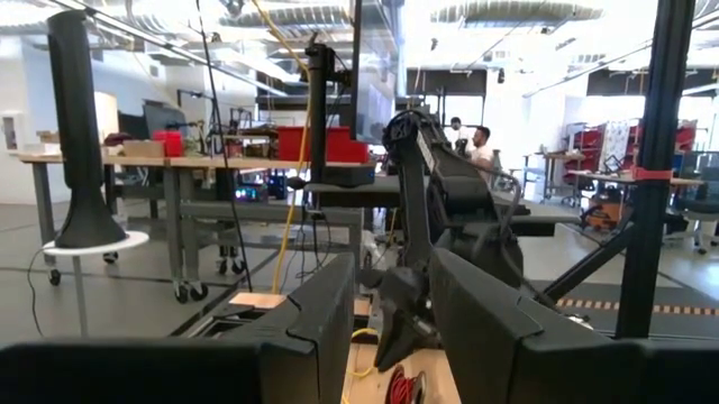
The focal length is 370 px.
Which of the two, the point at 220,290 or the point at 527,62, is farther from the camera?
the point at 527,62

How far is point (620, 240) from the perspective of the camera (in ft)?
1.891

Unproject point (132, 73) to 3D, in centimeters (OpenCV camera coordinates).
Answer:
(-324.6, -186.2, 507.9)

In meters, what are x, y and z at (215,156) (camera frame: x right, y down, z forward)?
(-1.011, -0.337, 2.492)

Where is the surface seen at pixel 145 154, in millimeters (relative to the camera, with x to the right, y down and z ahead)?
(-1469, -348, 2449)

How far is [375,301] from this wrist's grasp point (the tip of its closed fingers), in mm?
691

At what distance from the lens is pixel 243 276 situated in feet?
9.726

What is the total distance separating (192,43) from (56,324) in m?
4.452

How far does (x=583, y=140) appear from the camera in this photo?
17.691ft

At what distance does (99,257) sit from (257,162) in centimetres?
224.3

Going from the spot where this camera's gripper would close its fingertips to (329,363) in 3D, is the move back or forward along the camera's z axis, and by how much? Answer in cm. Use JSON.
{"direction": "back", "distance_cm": 3.9}

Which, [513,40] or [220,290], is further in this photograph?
[513,40]

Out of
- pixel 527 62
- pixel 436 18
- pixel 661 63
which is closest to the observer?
pixel 661 63

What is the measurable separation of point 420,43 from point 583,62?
8.393 ft

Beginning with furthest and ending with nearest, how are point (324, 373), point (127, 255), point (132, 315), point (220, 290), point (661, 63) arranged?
point (127, 255) → point (220, 290) → point (132, 315) → point (661, 63) → point (324, 373)

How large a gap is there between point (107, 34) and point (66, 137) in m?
4.533

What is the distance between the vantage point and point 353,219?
2.218 metres

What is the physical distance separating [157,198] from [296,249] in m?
1.616

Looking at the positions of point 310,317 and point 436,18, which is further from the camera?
point 436,18

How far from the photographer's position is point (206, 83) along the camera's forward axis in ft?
17.921

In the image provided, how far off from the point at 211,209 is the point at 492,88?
483.7 centimetres

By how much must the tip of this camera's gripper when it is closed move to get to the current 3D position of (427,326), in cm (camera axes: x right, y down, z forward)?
(6.8, 12.7, 33.0)

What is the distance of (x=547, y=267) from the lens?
11.034 feet

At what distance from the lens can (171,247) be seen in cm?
248.9

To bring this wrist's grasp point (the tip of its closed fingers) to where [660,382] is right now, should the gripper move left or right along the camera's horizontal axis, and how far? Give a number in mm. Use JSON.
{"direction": "right", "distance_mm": 19}

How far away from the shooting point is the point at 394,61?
1.394 metres

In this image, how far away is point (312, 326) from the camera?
0.205ft
